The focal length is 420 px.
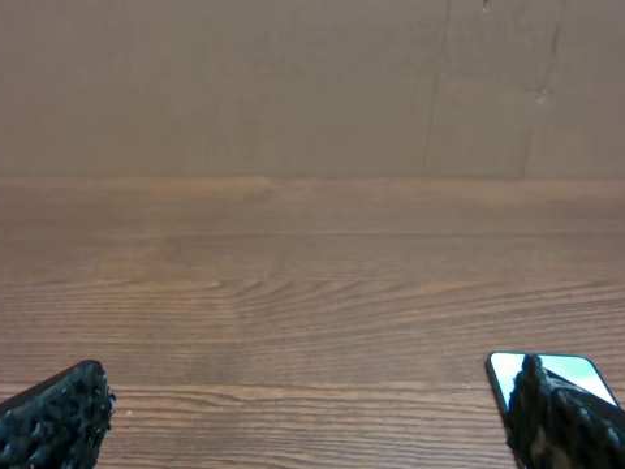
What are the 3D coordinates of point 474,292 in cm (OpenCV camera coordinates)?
(14.9, 5.3, 38.6)

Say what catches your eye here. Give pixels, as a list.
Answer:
- phone (587, 383)

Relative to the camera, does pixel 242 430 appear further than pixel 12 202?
No

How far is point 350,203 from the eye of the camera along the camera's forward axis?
541 millimetres

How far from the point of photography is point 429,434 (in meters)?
0.264

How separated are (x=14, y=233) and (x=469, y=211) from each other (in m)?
0.534

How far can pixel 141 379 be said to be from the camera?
0.301 m

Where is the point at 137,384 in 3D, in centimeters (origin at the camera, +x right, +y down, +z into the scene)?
(-12.3, 10.6, 29.6)

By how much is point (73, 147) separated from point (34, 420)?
24.52 inches

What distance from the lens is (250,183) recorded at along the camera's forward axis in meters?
0.598

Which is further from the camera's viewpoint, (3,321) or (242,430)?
(3,321)

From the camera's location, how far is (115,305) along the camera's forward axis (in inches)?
14.60

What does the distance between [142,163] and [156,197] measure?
0.085m

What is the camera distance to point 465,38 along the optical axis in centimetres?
52.9

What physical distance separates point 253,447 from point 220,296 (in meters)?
0.153

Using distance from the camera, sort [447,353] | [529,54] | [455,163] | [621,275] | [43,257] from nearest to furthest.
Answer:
[447,353], [621,275], [43,257], [529,54], [455,163]

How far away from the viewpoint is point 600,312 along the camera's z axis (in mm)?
363

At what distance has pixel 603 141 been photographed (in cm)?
59.2
